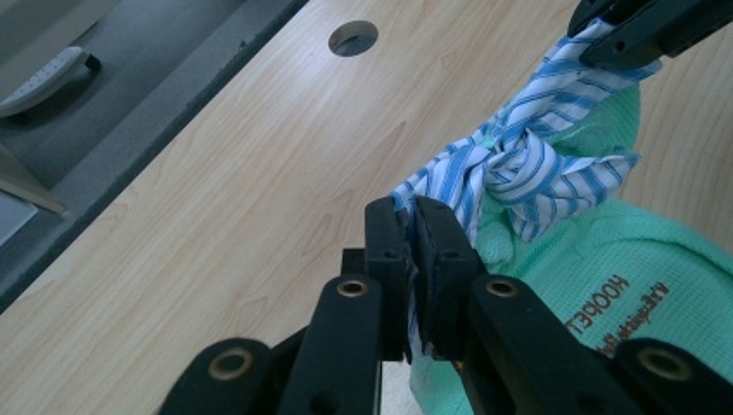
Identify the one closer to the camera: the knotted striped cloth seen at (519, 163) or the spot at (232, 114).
the knotted striped cloth seen at (519, 163)
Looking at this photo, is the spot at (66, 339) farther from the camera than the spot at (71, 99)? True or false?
false
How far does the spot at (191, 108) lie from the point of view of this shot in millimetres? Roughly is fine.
about 1195 millimetres
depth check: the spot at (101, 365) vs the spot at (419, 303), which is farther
the spot at (101, 365)
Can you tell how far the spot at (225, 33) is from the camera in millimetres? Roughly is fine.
about 1326 millimetres
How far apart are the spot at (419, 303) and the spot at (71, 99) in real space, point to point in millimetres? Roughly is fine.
about 1735 millimetres
